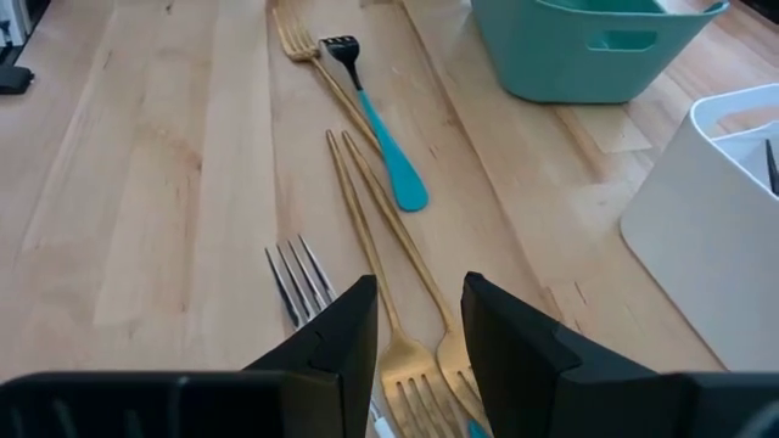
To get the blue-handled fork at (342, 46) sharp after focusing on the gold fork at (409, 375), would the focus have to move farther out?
yes
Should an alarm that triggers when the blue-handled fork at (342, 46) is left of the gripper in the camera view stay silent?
no
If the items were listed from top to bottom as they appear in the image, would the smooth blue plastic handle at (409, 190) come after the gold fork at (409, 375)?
no
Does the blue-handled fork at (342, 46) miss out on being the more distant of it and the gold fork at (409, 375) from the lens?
no
